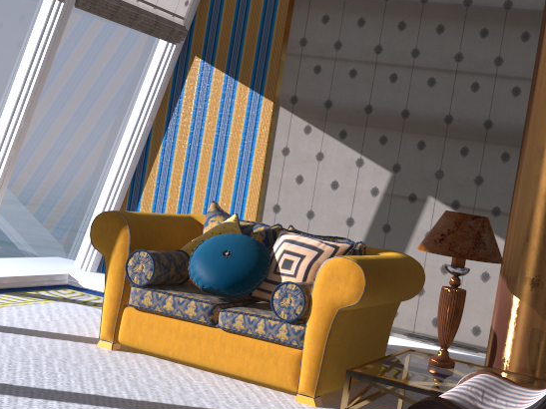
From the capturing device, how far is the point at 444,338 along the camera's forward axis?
173 inches

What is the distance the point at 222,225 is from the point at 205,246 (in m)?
0.30

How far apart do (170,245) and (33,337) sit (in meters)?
0.97

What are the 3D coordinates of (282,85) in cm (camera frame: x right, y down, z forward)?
(8, -98, 730)

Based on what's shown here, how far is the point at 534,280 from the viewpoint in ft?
14.9

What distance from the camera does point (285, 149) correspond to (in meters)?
7.26

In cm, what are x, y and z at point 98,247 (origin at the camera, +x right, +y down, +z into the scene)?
(-104, 26, 543)

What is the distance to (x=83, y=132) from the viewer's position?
3181cm

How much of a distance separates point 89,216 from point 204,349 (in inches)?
1120

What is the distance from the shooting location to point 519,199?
4.68 m

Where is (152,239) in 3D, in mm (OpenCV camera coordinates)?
(-734, 217, 5502)

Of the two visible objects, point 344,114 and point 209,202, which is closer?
point 344,114

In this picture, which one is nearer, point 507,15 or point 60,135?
point 507,15

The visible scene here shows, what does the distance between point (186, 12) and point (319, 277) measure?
12.0 feet

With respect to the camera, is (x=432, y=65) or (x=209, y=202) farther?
(x=209, y=202)

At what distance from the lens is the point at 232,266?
5.10m

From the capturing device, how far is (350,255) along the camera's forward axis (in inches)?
189

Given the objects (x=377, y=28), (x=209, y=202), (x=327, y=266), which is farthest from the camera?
(x=209, y=202)

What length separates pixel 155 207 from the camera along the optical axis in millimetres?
7770

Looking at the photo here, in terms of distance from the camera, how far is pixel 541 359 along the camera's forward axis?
4538mm

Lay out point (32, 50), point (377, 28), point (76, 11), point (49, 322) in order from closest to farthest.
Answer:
point (49, 322) < point (32, 50) < point (377, 28) < point (76, 11)

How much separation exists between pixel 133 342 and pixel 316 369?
1.21 meters

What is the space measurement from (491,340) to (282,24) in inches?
140
